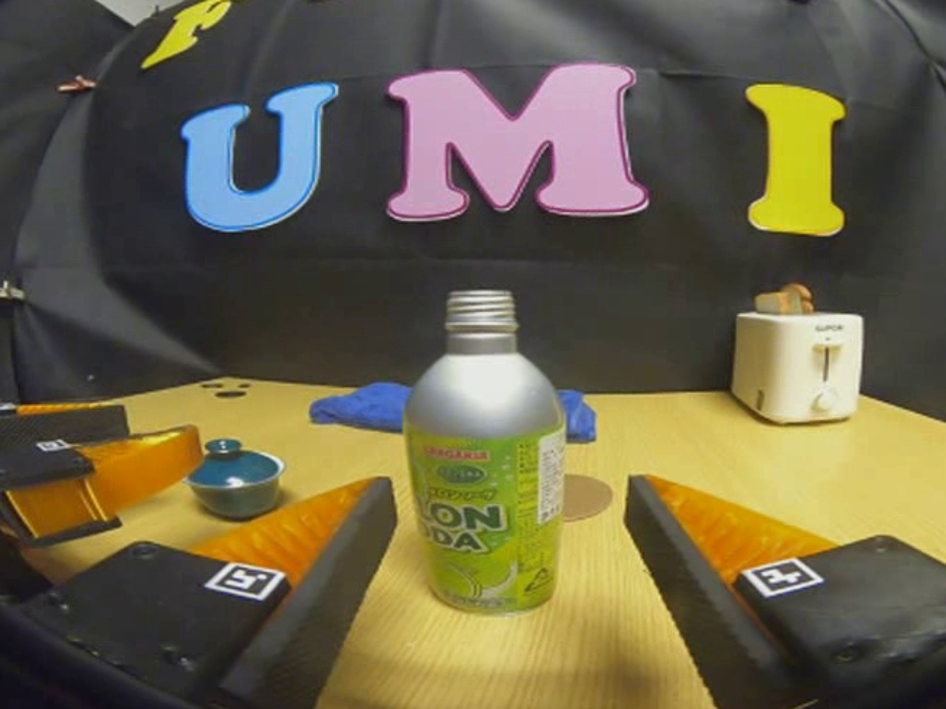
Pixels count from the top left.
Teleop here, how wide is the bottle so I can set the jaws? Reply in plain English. The bottle is approximately 0.06 meters in width.
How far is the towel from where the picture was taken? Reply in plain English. In camera coordinates, the towel has a depth of 0.54 meters.
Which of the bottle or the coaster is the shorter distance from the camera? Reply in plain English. Between the coaster and the bottle, the nearer to the camera turns out to be the bottle.
